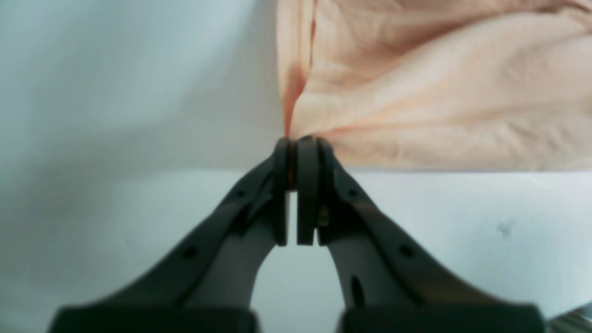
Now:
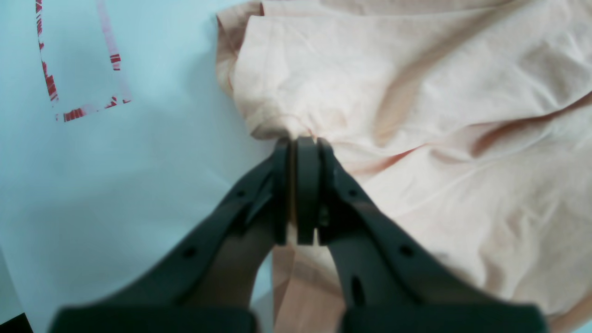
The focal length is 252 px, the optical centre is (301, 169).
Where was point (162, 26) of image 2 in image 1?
out of view
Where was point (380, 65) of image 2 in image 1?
out of view
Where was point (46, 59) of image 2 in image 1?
out of view
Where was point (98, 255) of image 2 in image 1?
[61, 88]
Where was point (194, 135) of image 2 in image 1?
out of view
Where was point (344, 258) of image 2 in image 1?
on the gripper
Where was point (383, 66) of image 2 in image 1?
out of view
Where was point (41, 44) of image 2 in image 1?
out of view
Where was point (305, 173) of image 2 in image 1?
moved
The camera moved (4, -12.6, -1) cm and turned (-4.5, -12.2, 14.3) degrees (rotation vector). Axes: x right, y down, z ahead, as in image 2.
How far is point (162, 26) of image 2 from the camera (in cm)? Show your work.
Same point in image 1: out of view, so can't triangulate
Depth by eye ≈ 22.0 cm
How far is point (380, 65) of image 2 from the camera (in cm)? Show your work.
Same point in image 1: out of view, so can't triangulate
Depth by eye ≈ 17.4 cm
